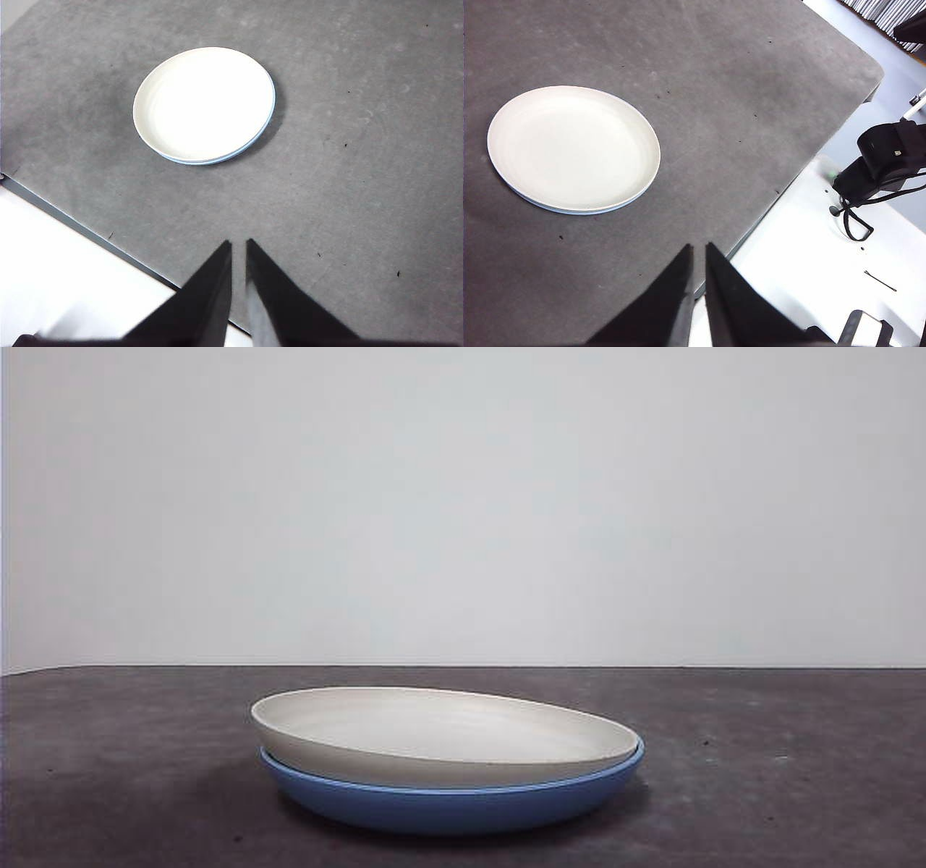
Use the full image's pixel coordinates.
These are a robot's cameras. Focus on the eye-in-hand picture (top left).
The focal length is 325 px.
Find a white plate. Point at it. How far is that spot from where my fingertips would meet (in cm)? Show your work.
Where the fingertips would meet: pixel (239, 250), depth: about 12.3 cm
White plate: pixel (204, 105), depth: about 49.1 cm
Ahead = object depth - fingertip depth = 49.1 - 12.3 = 36.8 cm
Right of the fingertips: about -5.1 cm
Down from the fingertips: about -13.1 cm
Distance = sqrt(ahead^2 + right^2 + down^2) = sqrt(36.8^2 + (-5.1)^2 + (-13.1)^2) = 39.4 cm
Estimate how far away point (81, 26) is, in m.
0.666
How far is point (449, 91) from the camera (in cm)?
42.9
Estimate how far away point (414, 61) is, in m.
0.461
